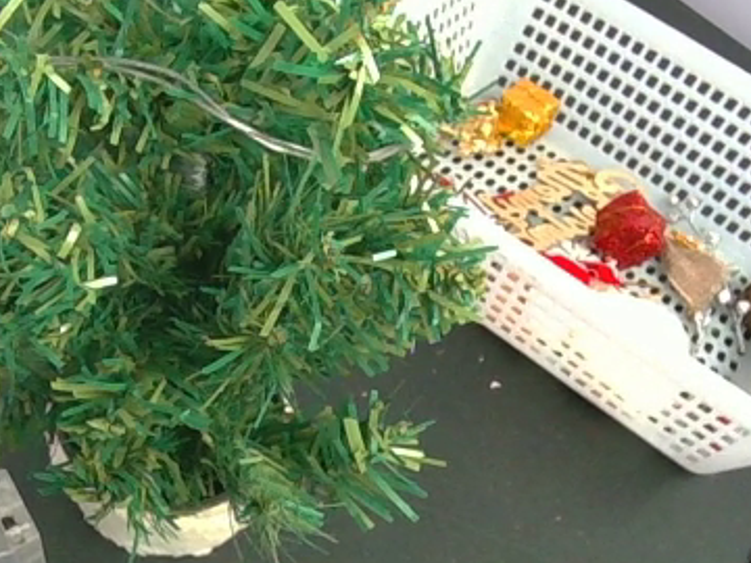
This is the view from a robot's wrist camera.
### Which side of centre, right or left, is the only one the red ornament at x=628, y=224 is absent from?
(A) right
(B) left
B

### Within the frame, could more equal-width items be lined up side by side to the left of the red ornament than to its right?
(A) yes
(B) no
A

